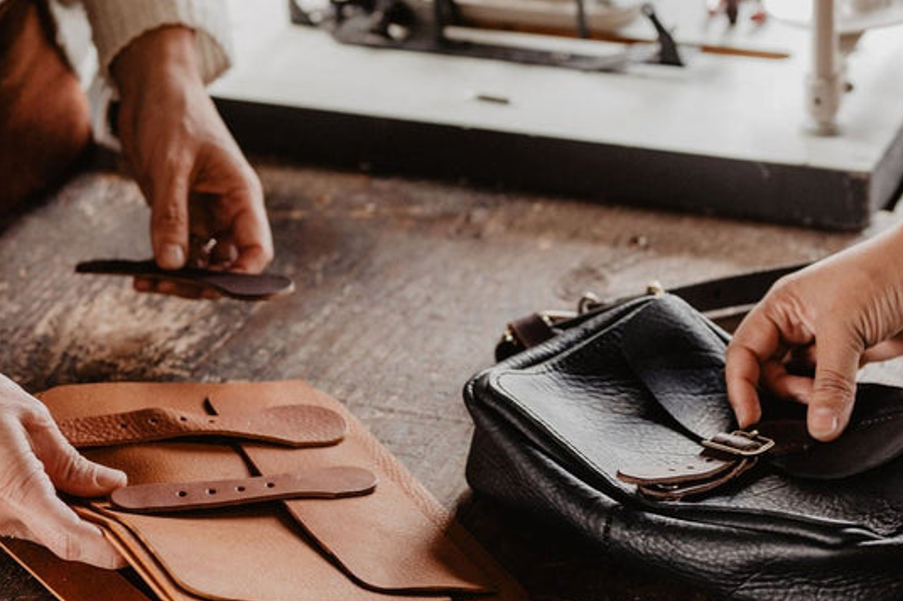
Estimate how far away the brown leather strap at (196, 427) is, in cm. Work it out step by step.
Opposite edges: (60, 429), (345, 425)
True size ≈ 20.3 cm
Size in pixels = sqrt((345 - 60)^2 + (429 - 425)^2) = 285 px
Focal length ≈ 1580 px
Depth = focal length * true size / size in pixels = 1580 * 20.3 / 285 = 112.5 cm
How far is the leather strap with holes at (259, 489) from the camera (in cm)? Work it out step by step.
Opposite edges: (111, 505), (376, 479)
True size ≈ 17.8 cm
Size in pixels = sqrt((376 - 111)^2 + (505 - 479)^2) = 266 px
Depth = focal length * true size / size in pixels = 1580 * 17.8 / 266 = 105.7 cm
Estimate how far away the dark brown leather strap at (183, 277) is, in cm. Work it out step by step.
Opposite edges: (74, 268), (291, 290)
True size ≈ 18.5 cm
Size in pixels = sqrt((291 - 74)^2 + (290 - 268)^2) = 218 px
Depth = focal length * true size / size in pixels = 1580 * 18.5 / 218 = 134.1 cm
